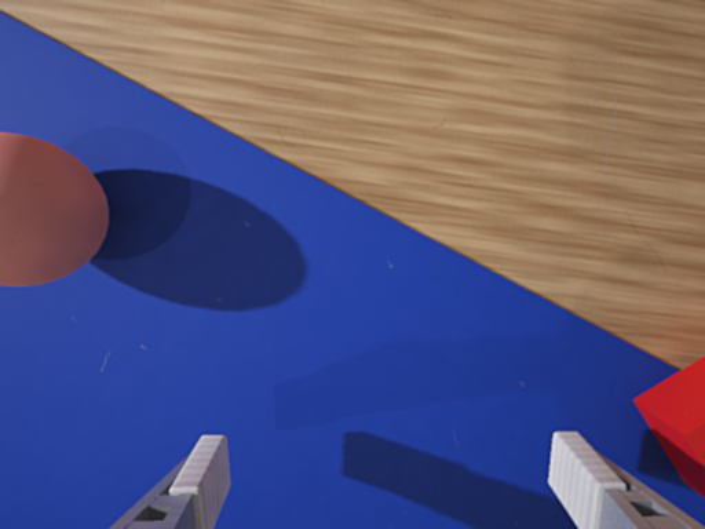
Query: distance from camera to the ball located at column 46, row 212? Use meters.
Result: ~0.092 m
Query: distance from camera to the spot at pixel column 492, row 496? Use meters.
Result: ~0.142 m
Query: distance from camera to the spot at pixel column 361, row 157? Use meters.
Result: ~0.124 m
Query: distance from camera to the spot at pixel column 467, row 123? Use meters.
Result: ~0.122 m
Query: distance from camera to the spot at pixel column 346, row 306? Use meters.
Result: ~0.130 m
